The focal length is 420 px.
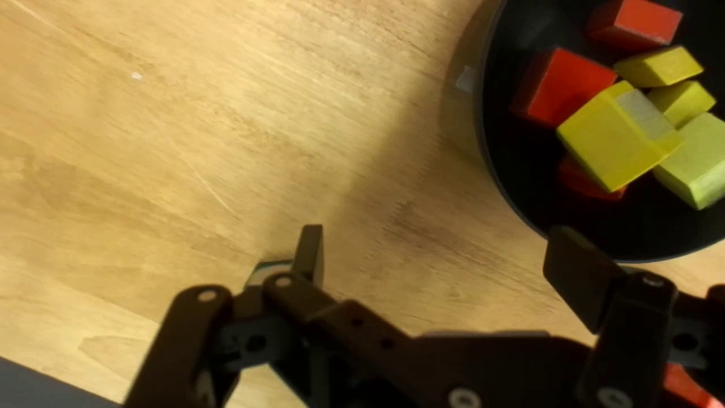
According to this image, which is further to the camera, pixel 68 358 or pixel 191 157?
pixel 68 358

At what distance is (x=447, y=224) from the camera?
27.0cm

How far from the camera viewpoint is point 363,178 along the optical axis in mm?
260

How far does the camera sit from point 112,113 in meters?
0.246

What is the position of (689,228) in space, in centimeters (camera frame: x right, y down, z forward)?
(16.9, 1.1, 21.6)

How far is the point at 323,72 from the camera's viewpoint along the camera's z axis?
9.62 inches

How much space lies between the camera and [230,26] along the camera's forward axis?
237 millimetres

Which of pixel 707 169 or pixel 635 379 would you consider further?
pixel 707 169

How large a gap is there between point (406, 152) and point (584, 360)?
0.606 feet

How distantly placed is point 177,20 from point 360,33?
4.08 inches

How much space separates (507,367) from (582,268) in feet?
0.216

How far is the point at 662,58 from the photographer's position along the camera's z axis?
0.702 ft

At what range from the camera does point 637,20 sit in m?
0.211

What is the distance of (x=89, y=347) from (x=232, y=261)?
0.117 meters

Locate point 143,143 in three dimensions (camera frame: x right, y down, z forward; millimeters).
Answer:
(-133, -38, 251)

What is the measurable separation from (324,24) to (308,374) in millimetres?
200

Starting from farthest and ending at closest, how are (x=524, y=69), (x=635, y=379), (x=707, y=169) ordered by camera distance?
1. (x=524, y=69)
2. (x=707, y=169)
3. (x=635, y=379)

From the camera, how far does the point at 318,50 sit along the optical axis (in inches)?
9.50

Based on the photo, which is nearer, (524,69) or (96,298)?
(524,69)

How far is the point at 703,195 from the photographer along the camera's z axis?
21.2 cm

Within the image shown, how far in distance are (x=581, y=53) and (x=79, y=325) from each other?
1.188 feet

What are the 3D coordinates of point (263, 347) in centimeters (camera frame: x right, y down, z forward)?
(-2.7, 3.9, 11.4)

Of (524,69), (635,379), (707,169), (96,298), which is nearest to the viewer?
(635,379)
